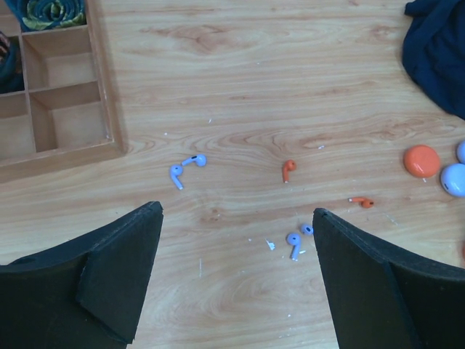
Question: How much is the width of the orange-red puck at (422, 161)?
Answer: Something like 0.050 m.

Question: Measure the orange-red puck at (422, 161) to the orange earbud at (289, 165), straight line.
Answer: Just about 0.195 m.

Question: What's the distance to the orange earbud at (289, 165) from the camera position?
Answer: Estimated at 0.389 m.

